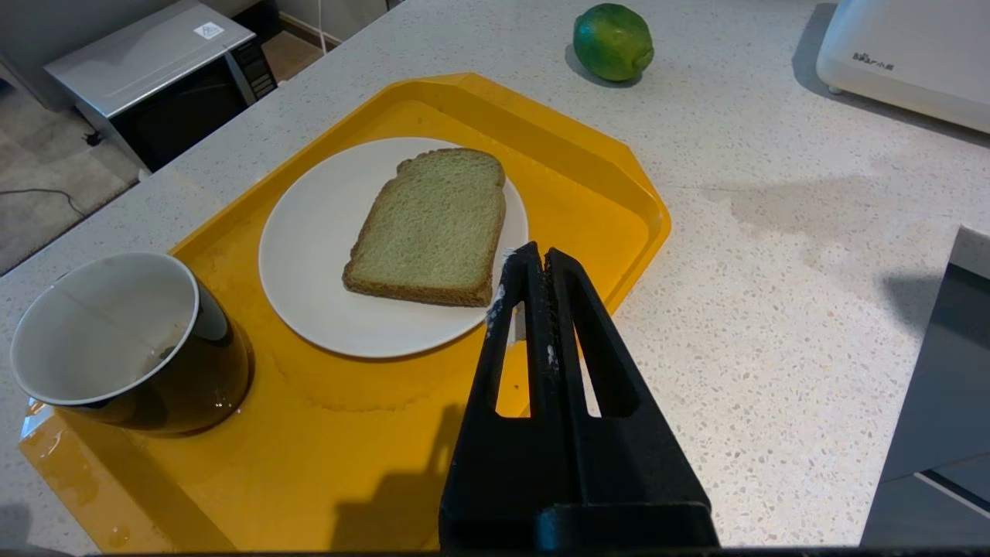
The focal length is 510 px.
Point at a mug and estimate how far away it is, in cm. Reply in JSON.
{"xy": [128, 350], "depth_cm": 30.6}
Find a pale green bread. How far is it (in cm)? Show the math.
Location: (428, 238)
Edges: (369, 213), (498, 235)
Size in the image = sqrt((498 - 369)**2 + (235 - 213)**2) = 131 px
True size ~ 10.0 cm
Depth = focal length * true size / size in the image = 510 * 10.0 / 131 = 38.9 cm
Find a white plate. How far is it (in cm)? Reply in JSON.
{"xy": [362, 326], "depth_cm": 34.8}
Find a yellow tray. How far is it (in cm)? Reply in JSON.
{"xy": [314, 474], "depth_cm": 30.6}
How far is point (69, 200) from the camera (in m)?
1.49
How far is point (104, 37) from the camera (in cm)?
144.6
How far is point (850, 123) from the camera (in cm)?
46.9
